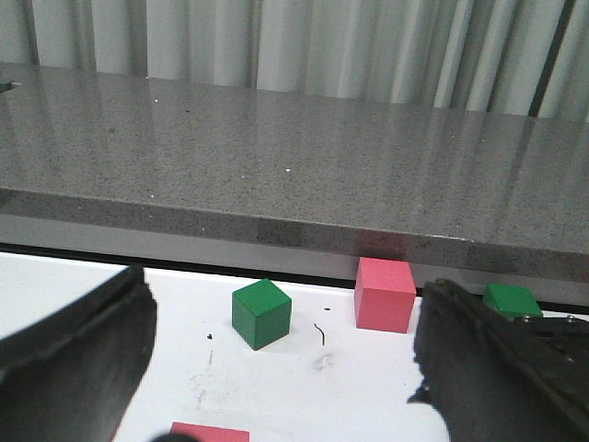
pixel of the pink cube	(386, 292)
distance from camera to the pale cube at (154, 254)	Not in this picture
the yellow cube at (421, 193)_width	Not in view
